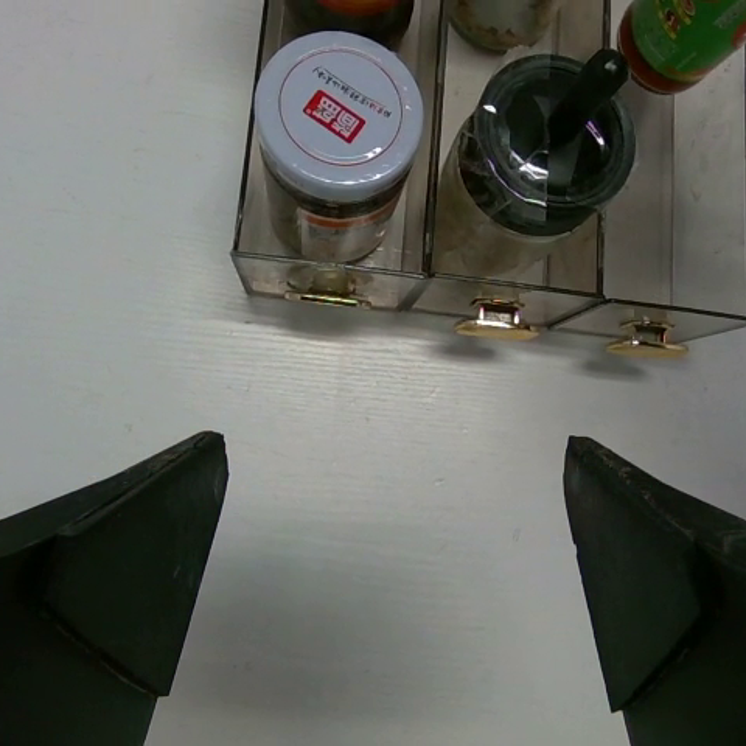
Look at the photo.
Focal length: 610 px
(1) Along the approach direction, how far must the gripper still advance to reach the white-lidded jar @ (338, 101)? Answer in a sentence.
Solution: Looking down the gripper's axis, the fingertips are behind the white-lidded jar @ (338, 101) by 13.4 cm.
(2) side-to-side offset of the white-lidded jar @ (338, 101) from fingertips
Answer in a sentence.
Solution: Laterally, the white-lidded jar @ (338, 101) lies away from the gripper tips by 2.3 cm left.
